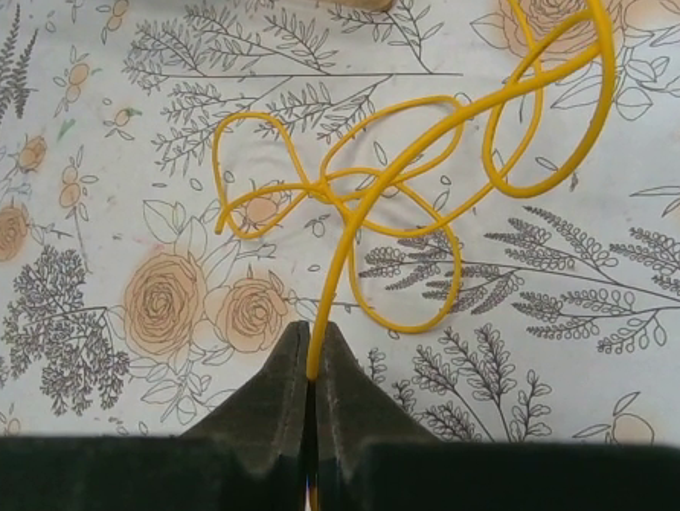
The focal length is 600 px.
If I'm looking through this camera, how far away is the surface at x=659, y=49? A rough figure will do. 17 centimetres
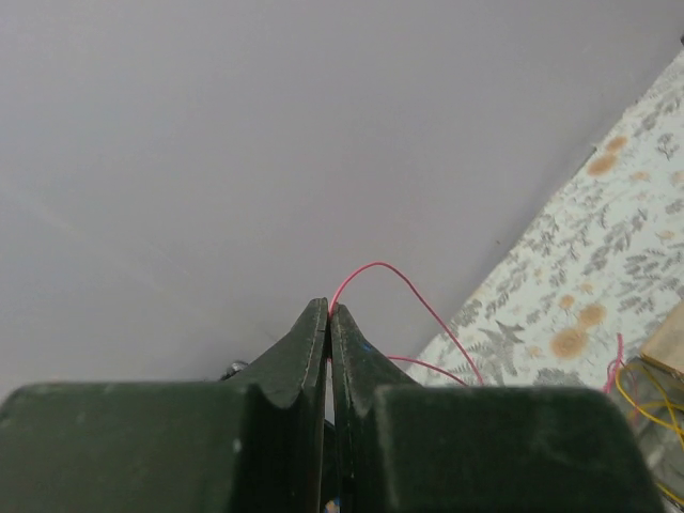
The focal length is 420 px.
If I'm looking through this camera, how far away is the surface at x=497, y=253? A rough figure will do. 65 centimetres
